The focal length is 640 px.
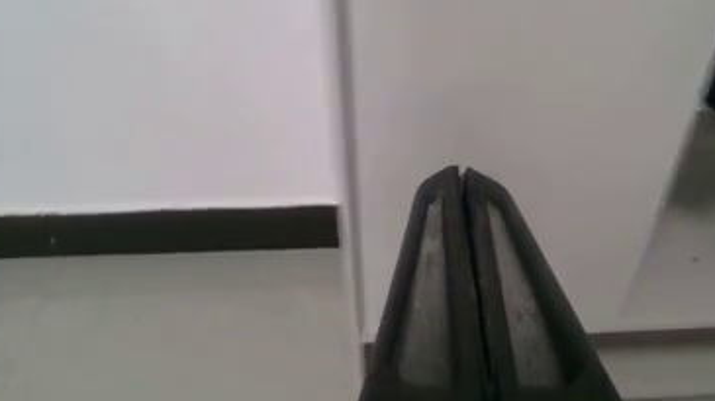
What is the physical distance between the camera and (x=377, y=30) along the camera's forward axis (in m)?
0.341

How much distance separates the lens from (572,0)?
1.093 feet

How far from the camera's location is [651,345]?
2.058ft

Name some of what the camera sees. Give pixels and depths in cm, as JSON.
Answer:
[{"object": "floor tiles", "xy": [79, 386], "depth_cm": 63.9}]

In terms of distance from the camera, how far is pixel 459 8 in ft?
1.097

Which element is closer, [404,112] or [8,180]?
[404,112]

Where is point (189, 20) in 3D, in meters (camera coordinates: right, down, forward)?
(-0.151, -0.163, 0.588)

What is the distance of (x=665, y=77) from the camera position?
0.363 m

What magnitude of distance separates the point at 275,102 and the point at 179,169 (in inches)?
5.26

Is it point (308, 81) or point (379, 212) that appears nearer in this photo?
point (379, 212)

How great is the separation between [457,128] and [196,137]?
0.359 metres

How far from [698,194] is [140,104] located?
56.5 cm

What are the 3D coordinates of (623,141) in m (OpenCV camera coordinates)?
(0.170, -0.038, 0.393)

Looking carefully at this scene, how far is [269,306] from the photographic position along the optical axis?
69.6cm

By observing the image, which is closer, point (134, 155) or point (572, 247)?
point (572, 247)

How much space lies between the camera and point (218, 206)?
2.346ft

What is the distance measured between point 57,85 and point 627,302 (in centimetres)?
56.4

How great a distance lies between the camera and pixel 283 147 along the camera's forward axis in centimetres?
67.1
